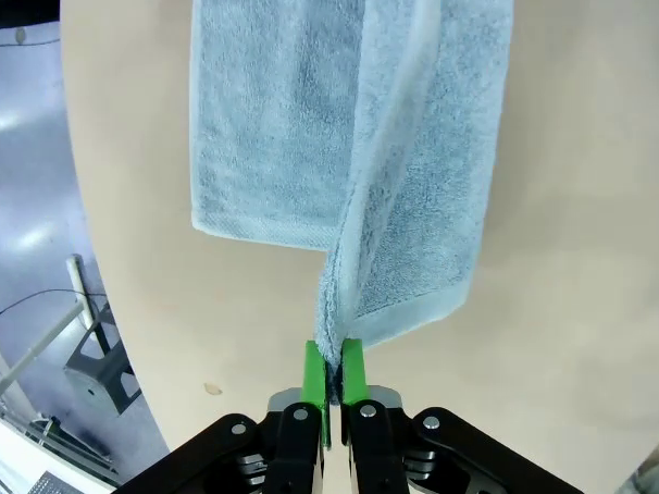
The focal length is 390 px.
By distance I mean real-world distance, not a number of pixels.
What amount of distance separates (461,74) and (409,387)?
240mm

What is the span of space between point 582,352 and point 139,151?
1.204 ft

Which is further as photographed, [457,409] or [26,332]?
[26,332]

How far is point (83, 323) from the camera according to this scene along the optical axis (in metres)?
1.794

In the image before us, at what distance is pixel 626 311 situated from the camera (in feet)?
0.765

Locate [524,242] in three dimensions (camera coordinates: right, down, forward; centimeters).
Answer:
(12.4, -0.4, 23.0)

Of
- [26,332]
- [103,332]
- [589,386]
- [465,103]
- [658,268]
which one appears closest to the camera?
[465,103]

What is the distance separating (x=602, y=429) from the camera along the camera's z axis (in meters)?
0.290

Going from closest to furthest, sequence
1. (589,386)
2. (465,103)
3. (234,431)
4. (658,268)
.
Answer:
(234,431)
(465,103)
(658,268)
(589,386)

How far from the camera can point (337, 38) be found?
191 millimetres

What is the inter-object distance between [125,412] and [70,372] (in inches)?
40.51

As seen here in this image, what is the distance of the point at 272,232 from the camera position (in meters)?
0.258

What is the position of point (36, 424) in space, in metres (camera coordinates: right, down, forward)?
(-2.303, 1.363, 2.240)

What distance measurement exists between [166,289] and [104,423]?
2.863m

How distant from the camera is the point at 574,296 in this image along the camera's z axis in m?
0.238

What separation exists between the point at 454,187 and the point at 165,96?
191 mm

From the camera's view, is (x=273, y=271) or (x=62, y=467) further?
(x=62, y=467)

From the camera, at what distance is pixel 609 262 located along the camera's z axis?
8.71 inches

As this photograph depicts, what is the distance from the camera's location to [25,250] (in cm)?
170.0

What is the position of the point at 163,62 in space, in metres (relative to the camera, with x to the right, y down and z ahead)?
(-0.108, -0.121, 0.223)

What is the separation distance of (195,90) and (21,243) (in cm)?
216.5

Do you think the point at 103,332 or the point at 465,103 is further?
the point at 103,332

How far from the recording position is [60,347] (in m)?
2.047
